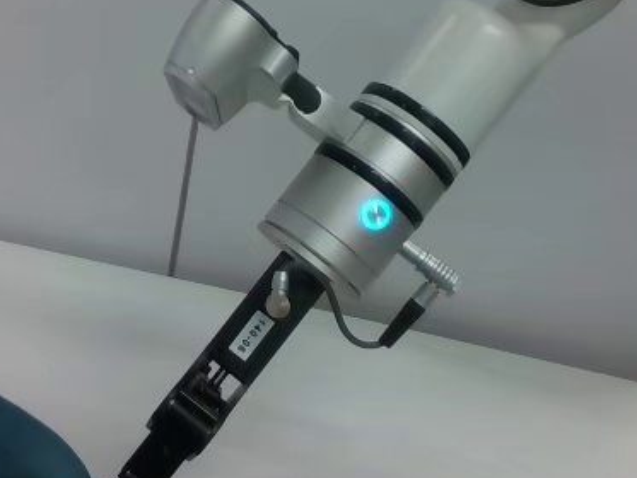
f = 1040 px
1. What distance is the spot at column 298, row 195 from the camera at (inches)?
17.6 in
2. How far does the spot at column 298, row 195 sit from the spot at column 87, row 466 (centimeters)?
18.7 cm
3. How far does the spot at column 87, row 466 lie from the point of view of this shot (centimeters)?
52.2 cm
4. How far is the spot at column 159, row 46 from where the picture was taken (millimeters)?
725 mm
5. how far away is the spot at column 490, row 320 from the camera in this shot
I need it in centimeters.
77.5 cm
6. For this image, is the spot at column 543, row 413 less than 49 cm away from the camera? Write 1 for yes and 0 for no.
0
